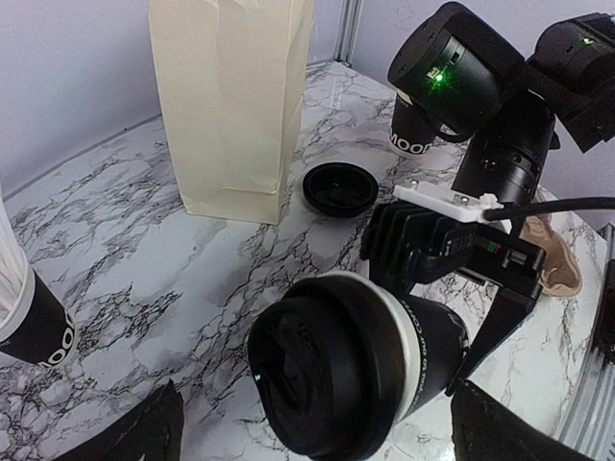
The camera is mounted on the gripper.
To keep clear of the cup at x=36, y=331, which way should the gripper head, right or left, from the camera's view?
right
Suppose you stand behind the camera facing the same way. Which shoulder, right or left, is the cup at x=36, y=331 closer to?
left
With focus locked on the cup at x=36, y=331, does the lid at x=340, y=189 sit behind the focus or in front of the focus?
behind the focus
With only the camera's flash as light, would the cup at x=36, y=331 receive more flash light than the lid at x=340, y=189?
yes
